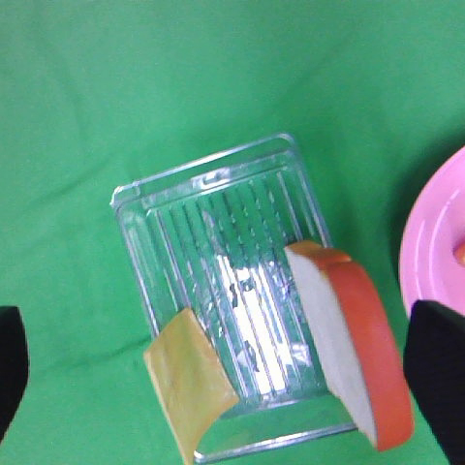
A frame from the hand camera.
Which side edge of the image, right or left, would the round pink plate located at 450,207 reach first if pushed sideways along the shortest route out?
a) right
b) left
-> a) right
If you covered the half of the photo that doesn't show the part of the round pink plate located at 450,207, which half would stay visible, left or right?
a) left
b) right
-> b) right
